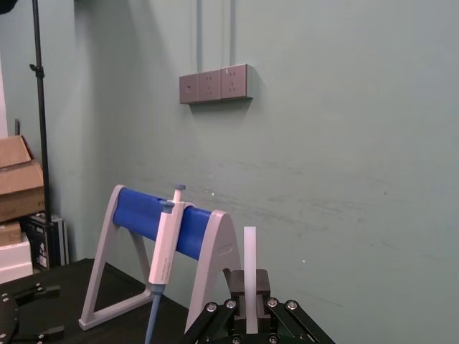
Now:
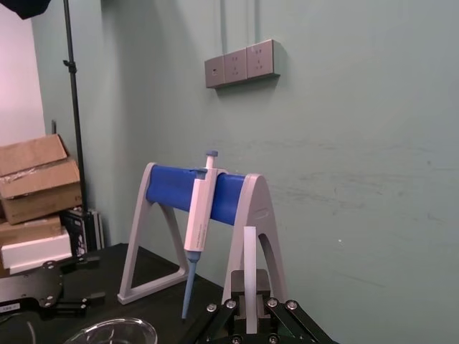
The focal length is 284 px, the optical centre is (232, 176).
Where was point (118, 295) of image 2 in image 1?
[80, 320]
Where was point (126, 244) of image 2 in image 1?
[91, 262]
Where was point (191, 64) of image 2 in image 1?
[165, 78]
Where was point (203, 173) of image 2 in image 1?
[170, 207]
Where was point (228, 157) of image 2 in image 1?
[199, 174]
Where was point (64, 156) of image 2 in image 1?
[28, 159]
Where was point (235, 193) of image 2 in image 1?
[201, 228]
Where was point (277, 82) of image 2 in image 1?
[250, 105]
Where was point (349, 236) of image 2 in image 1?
[312, 258]
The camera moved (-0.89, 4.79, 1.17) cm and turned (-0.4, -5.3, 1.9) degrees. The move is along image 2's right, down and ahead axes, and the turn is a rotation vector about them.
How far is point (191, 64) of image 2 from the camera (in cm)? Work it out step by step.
Match in image 1: (165, 78)
Lens distortion: small
Corrected for the turn = (165, 78) rotated by (0.4, 5.3, -1.9) degrees = (189, 79)
Parallax in y = 79 - 64 = 15 px
Pixels from centre = 79 - 176 = -97 px
Depth = (focal length × move down - pixels from centre × move ahead) / parallax = (284 × 4.79 - (-97) × 1.17) / 15 = (1360.36 - (-113.49)) / 15 = 1473.85 / 15 = 98.3 cm
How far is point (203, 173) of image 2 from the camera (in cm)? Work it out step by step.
Match in image 1: (170, 207)
Lens distortion: small
Corrected for the turn = (170, 207) rotated by (0.4, 5.3, -1.9) degrees = (198, 206)
Parallax in y = 206 - 173 = 33 px
Pixels from centre = 206 - 176 = 30 px
Depth = (focal length × move down - pixels from centre × move ahead) / parallax = (284 × 4.79 - 30 × 1.17) / 33 = (1360.36 - 35.1) / 33 = 1325.26 / 33 = 40.2 cm
